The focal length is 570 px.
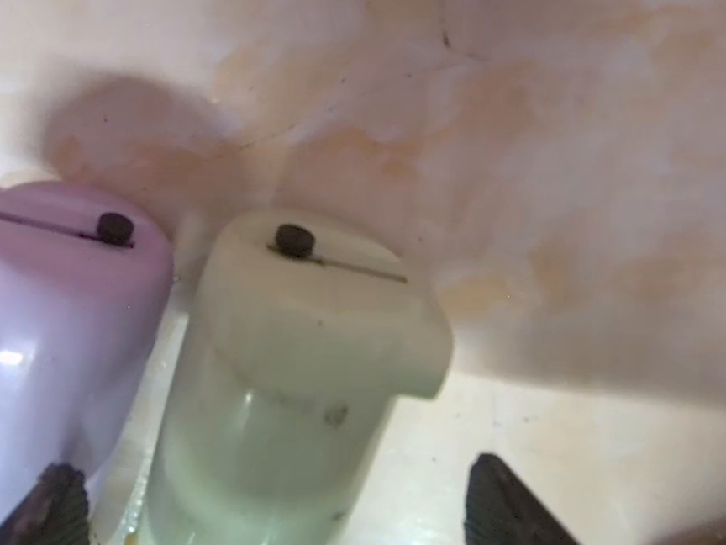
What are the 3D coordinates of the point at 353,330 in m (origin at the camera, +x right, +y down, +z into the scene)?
(-0.002, 0.007, 0.083)

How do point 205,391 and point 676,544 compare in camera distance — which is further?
point 676,544

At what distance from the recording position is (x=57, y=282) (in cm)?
8.1

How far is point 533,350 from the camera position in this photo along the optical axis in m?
0.12

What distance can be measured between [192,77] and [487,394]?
0.08m

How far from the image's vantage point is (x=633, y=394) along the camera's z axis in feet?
0.40

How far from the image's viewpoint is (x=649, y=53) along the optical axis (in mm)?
92

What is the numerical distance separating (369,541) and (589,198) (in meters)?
0.09

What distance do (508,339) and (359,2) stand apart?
6.6 cm

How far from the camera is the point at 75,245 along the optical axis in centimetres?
8.5

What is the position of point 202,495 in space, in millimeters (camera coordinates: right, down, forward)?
(-26, 32, 93)

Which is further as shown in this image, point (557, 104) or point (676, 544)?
point (676, 544)

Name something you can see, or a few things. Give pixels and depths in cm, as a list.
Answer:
- lilac flashlight (31, 334): 8.2 cm
- pale green flashlight (276, 379): 8.3 cm

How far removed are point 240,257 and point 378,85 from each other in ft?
0.12

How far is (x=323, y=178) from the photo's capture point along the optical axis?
0.10m

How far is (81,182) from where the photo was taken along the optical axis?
10.5 cm

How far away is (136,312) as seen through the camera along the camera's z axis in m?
0.09

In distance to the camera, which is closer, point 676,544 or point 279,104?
point 279,104
